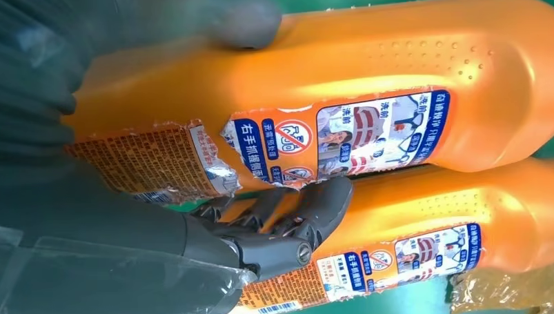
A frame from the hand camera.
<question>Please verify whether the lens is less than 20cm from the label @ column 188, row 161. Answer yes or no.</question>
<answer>Yes.</answer>
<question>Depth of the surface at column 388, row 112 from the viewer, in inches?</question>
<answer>~4in.</answer>
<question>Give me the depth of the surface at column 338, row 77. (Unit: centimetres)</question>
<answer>~11cm.</answer>
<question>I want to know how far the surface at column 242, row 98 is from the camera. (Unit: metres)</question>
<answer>~0.11m.</answer>
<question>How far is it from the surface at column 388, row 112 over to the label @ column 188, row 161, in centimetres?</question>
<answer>~8cm.</answer>
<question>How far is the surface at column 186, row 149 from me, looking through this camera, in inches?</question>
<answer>~5in.</answer>
